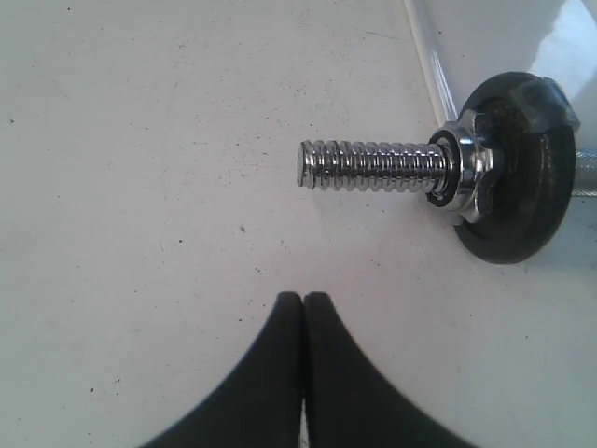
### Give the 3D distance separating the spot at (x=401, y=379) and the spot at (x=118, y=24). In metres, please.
The segment joining the spot at (x=401, y=379) and the spot at (x=118, y=24) has a length of 0.285 metres.

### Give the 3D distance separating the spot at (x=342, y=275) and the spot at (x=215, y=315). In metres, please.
The segment joining the spot at (x=342, y=275) and the spot at (x=215, y=315) has a length of 0.067 metres.

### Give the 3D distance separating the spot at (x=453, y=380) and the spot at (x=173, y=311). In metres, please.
The segment joining the spot at (x=453, y=380) and the spot at (x=173, y=311) has a length of 0.134 metres.

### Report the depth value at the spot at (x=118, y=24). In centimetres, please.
The spot at (x=118, y=24) appears at a camera distance of 31.8 centimetres.

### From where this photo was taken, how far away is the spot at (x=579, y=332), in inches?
The spot at (x=579, y=332) is at a depth of 9.2 inches.

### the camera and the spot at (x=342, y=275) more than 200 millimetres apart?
Yes

